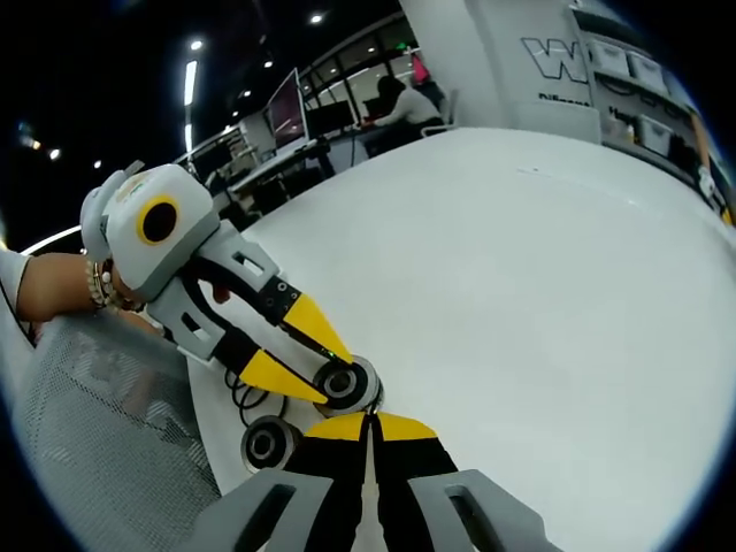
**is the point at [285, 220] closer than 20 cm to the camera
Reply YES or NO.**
NO.

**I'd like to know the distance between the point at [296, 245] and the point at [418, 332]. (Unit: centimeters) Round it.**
24

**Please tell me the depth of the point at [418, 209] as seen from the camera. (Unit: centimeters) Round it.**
31

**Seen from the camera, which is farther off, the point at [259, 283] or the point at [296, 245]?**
point at [296, 245]

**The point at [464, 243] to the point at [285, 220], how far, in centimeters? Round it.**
35

